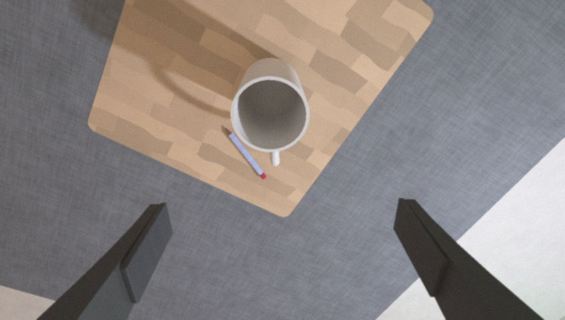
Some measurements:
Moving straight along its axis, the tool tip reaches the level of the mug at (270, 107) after 275 millimetres.
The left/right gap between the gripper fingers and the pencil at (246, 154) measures 49 millimetres left.
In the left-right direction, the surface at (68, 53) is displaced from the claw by 256 millimetres left.
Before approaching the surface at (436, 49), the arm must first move 194 millimetres right and 42 millimetres up.
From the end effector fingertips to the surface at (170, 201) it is 374 millimetres.
